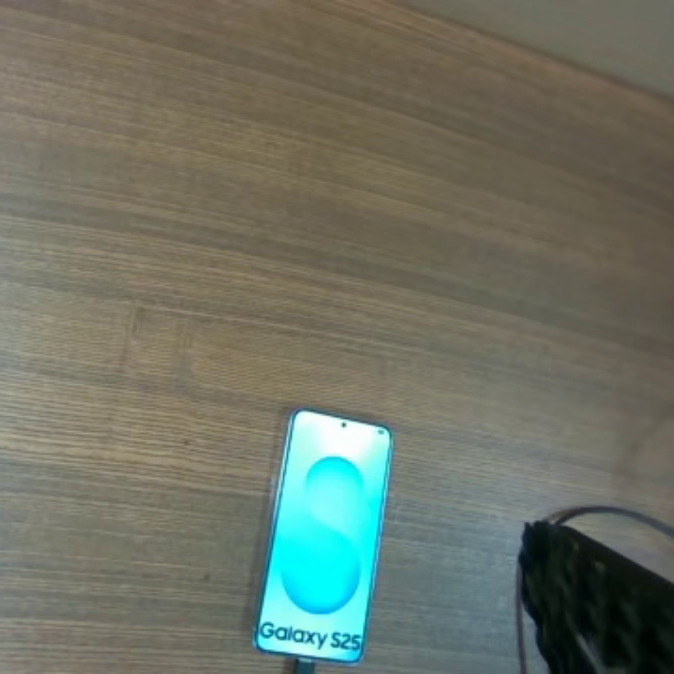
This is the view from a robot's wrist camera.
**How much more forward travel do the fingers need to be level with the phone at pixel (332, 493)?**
Roughly 0.228 m.

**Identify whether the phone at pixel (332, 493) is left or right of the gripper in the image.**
Right, that's it.

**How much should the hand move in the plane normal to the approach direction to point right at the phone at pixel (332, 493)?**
Shift 0.050 m right and 0.182 m down.

